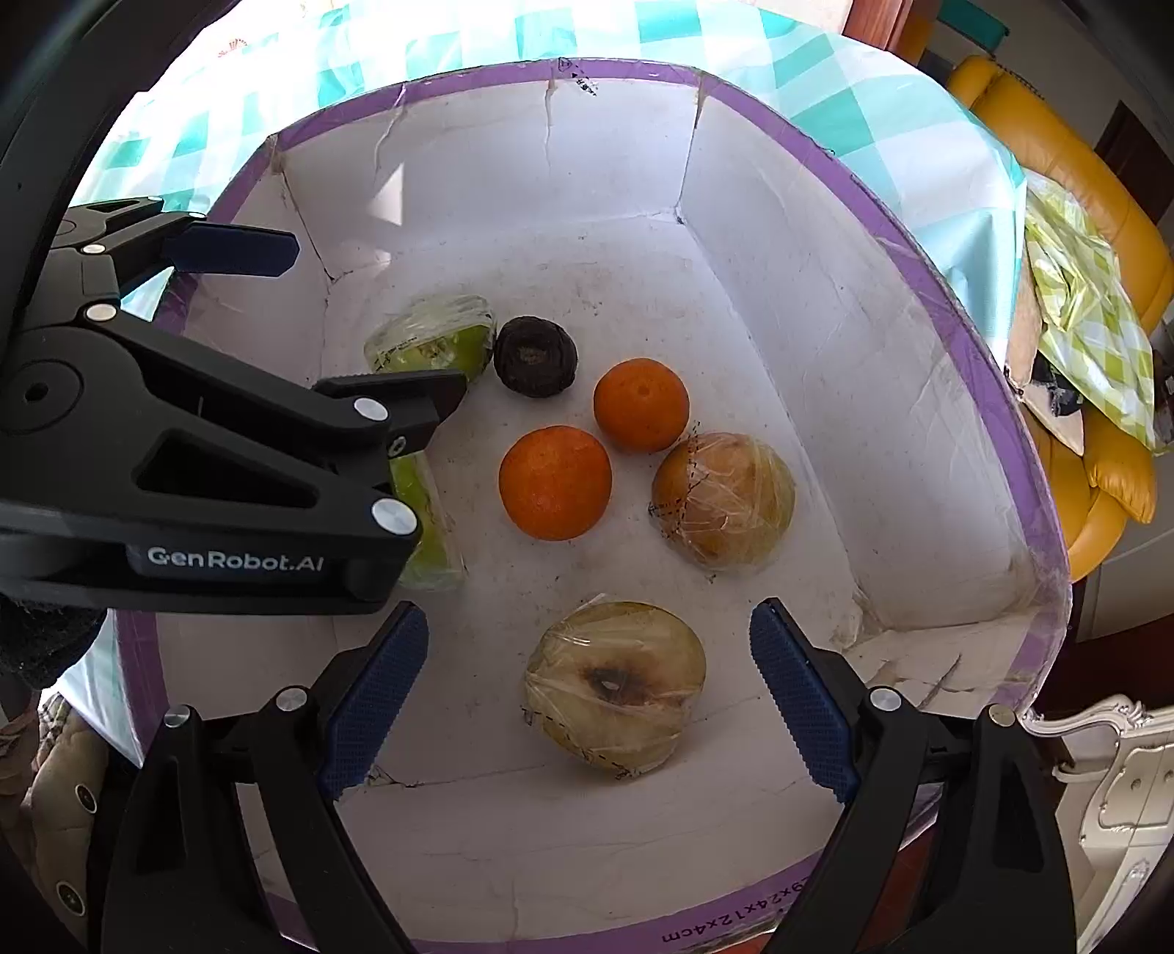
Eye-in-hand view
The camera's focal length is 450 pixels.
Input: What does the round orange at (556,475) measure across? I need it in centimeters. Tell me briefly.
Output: That'd be about 4.2 centimetres.
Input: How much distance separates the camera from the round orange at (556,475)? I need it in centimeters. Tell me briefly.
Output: It's 16.1 centimetres away.
